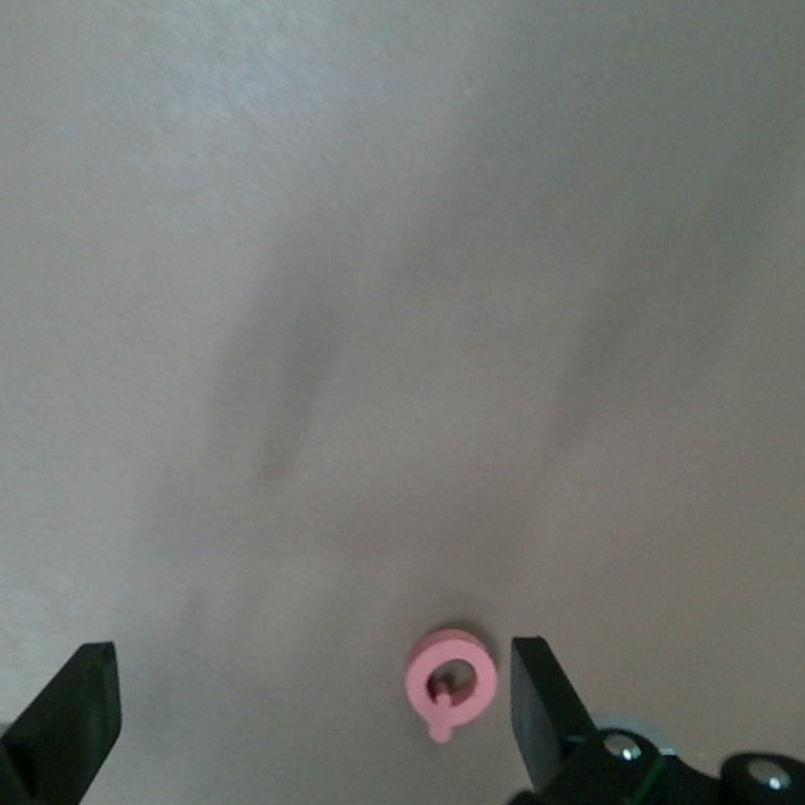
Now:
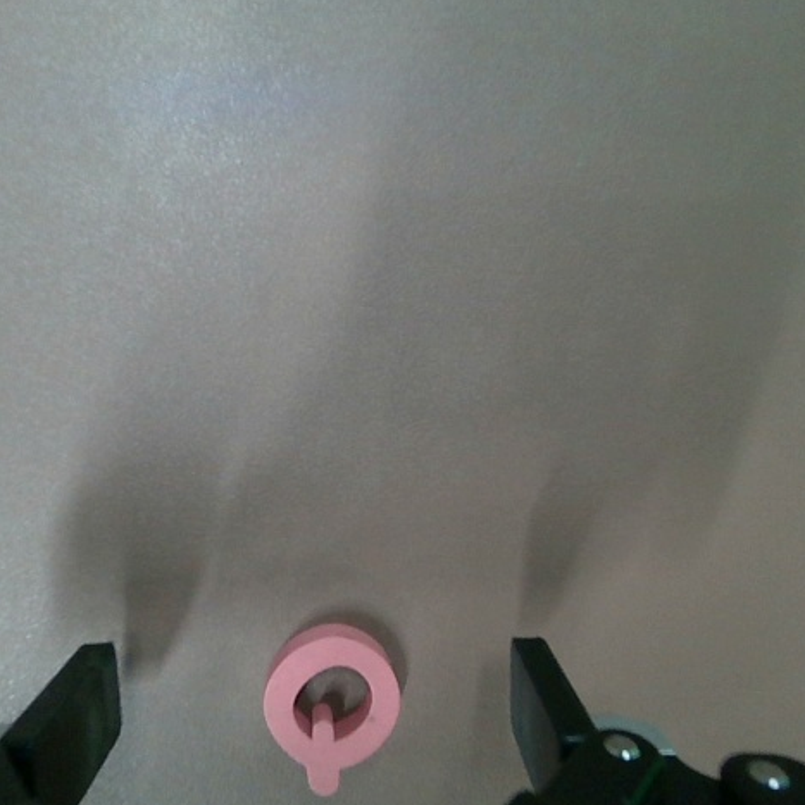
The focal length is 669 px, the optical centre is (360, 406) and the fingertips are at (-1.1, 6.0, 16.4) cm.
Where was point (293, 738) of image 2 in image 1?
[424, 703]
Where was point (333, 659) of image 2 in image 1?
[455, 654]
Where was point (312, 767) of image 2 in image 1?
[434, 723]
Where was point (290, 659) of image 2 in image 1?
[426, 652]
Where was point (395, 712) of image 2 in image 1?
[493, 690]
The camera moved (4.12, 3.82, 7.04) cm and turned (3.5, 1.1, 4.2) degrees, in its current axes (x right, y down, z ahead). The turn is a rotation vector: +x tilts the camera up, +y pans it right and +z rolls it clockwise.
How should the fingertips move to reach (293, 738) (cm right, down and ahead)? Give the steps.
Match in image 1: (424, 703)
Lens distortion: small
With the camera's turn undone = (424, 703) rotated by (-3.5, -1.1, -4.2) degrees = (436, 747)
Disparity in x = 436 - 293 = 143 px
Pixels from centre = 436 - 360 = 76 px
Depth = (focal length * move right - pixels from centre * move ahead) / disparity = (669 * 4.12 - 76 * 7.04) / 143 = (2756.28 - 535.04) / 143 = 2221.24 / 143 = 15.5 cm
Right of the camera = (x - centre x) * depth / focal length = (293 - 360) * 15.5 / 669 = -1.6 cm
Down from the camera = (y - centre y) * depth / focal length = (738 - 406) * 15.5 / 669 = 7.7 cm
Offset = (right, down, depth) - fingertips = (-1.6, 7.7, 15.5) - (-1.1, 6.0, 16.4) = (-0.5, 1.7, -0.9) cm
Is that point where the fingertips would close? maybe
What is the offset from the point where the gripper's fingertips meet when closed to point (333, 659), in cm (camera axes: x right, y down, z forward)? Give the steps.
Match in image 1: (455, 654)
Lens distortion: small
With the camera's turn undone = (455, 654) rotated by (-3.5, -1.1, -4.2) degrees = (464, 693)
Disparity in x = 464 - 333 = 131 px
Pixels from centre = 464 - 360 = 104 px
Depth = (focal length * move right - pixels from centre * move ahead) / disparity = (669 * 4.12 - 104 * 7.04) / 131 = (2756.28 - 732.16) / 131 = 2024.12 / 131 = 15.5 cm
Right of the camera = (x - centre x) * depth / focal length = (333 - 360) * 15.5 / 669 = -0.6 cm
Down from the camera = (y - centre y) * depth / focal length = (659 - 406) * 15.5 / 669 = 5.9 cm
Offset = (right, down, depth) - fingertips = (-0.6, 5.9, 15.5) - (-1.1, 6.0, 16.4) = (0.5, -0.1, -0.9) cm
Is that point where the fingertips would close? yes
